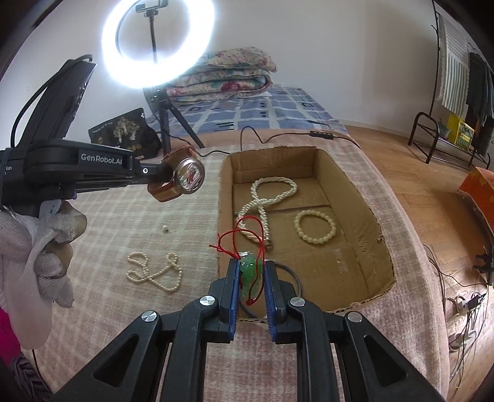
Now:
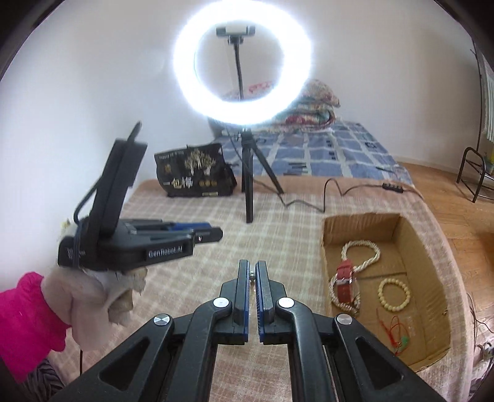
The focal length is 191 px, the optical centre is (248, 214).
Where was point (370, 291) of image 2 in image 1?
[285, 223]
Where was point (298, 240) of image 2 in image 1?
[210, 184]
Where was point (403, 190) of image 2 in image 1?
[334, 137]
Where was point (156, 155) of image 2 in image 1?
[89, 130]
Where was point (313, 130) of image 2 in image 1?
[249, 95]
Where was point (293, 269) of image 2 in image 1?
[202, 209]
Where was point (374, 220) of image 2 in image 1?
[286, 154]
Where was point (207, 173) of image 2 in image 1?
[132, 138]
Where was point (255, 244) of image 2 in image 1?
hidden
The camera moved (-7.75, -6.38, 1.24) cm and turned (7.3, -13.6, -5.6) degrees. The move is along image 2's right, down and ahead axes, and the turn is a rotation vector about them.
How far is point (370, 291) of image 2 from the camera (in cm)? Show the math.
Same point in image 1: (285, 223)
Lens distortion: too large to triangulate
Estimated depth ≈ 23.0 cm
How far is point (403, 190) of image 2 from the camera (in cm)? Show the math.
Same point in image 1: (334, 137)
Lens distortion: too large to triangulate
Estimated depth ≈ 41.4 cm
